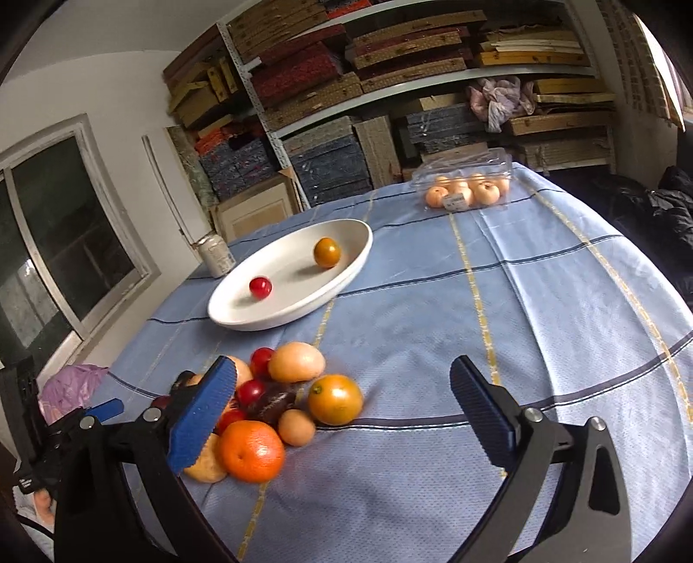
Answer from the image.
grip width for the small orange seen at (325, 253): 3.9 centimetres.
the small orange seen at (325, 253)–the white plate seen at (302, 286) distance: 5.6 centimetres.
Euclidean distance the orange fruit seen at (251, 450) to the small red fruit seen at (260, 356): 10.4 centimetres.
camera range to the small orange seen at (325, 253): 35.8 centimetres.
